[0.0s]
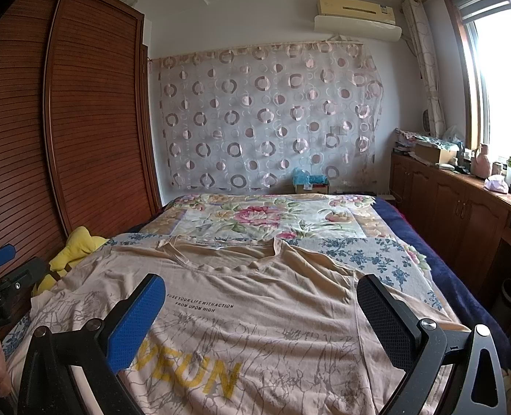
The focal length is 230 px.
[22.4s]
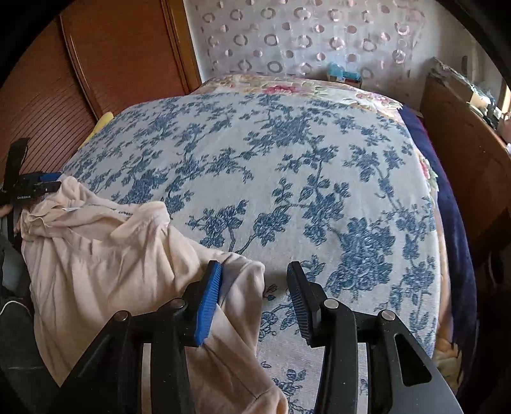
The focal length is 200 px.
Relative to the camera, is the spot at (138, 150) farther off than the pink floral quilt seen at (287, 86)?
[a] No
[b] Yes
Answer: [a]
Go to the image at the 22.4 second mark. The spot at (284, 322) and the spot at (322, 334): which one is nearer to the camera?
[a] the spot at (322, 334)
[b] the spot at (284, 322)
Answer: [a]
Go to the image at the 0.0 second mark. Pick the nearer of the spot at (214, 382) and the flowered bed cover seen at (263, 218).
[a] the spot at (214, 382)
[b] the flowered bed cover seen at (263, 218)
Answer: [a]
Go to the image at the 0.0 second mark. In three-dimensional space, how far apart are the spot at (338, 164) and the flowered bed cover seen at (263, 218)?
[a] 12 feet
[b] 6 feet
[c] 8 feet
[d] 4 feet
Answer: [d]
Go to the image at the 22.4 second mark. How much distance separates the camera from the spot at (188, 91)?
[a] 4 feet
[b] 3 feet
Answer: [a]
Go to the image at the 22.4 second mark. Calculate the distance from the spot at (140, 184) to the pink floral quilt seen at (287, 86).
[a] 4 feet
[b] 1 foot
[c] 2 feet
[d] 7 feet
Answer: [a]
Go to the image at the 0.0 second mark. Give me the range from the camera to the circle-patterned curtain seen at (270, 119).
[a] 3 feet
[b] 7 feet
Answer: [b]
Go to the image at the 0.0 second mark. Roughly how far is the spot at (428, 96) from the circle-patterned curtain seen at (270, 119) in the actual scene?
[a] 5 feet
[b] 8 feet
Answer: [a]
